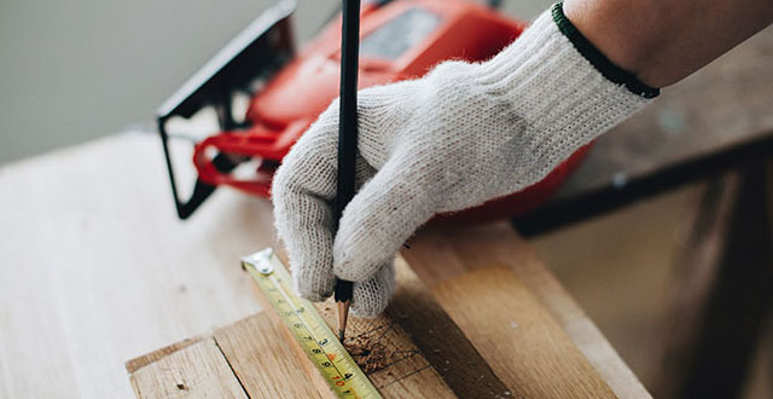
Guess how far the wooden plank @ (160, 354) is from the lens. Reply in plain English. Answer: About 533 mm from the camera.
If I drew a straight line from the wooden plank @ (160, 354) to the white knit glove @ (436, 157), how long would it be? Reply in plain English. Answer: Roughly 179 mm in a straight line.
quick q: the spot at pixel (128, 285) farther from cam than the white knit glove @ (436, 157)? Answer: yes
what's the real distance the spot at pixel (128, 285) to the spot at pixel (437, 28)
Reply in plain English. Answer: About 236 mm, straight-line.
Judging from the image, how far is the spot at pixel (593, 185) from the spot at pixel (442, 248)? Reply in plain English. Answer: They're about 127 mm apart.
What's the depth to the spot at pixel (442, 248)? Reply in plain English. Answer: Looks like 627 mm.
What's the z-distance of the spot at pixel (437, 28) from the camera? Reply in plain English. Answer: 617 mm, roughly.
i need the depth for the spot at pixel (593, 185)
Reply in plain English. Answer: The camera is 690 mm from the spot at pixel (593, 185).
